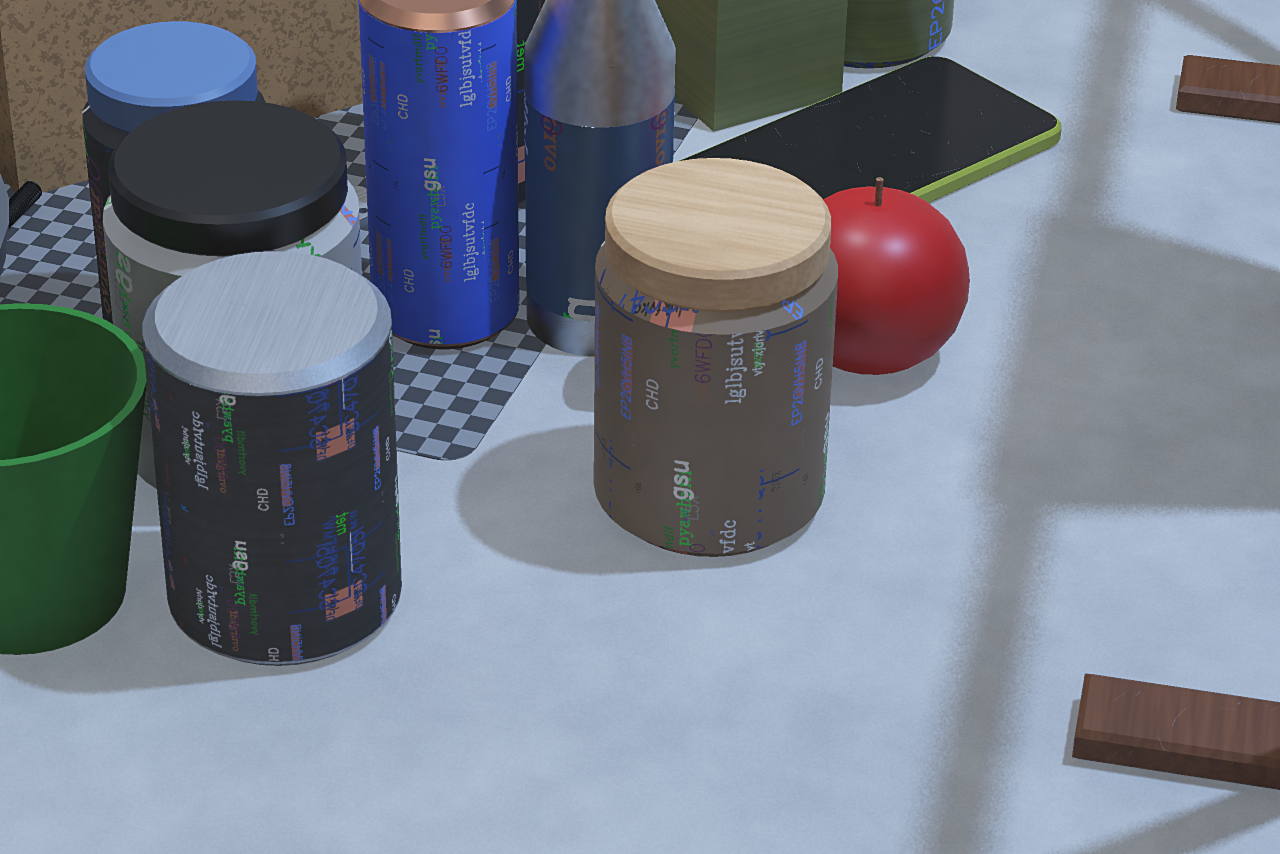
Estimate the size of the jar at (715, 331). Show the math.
True size ≈ 12.8 cm
Opposite edges: (713, 556), (717, 158)
Size in the image = √((717 − 713)² + (556 − 158)²) = 398 px
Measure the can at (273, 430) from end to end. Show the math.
True size ≈ 12.6 cm
Opposite edges: (261, 252), (289, 664)
Size in the image = √((289 − 261)² + (664 − 252)²) = 413 px
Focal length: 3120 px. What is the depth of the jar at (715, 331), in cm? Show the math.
Depth = focal length × true size ÷ size in the image = 3120 × 12.8 ÷ 398 = 100.3 cm
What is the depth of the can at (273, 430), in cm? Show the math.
Depth = focal length × true size ÷ size in the image = 3120 × 12.6 ÷ 413 = 95.2 cm
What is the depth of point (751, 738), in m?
0.940
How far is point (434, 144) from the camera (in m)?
1.053
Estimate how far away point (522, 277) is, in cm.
114.6
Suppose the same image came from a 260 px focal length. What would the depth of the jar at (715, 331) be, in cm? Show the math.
Depth = focal length × true size ÷ size in the image = 260 × 12.8 ÷ 398 = 8.4 cm
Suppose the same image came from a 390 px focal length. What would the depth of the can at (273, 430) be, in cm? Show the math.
Depth = focal length × true size ÷ size in the image = 390 × 12.6 ÷ 413 = 11.9 cm
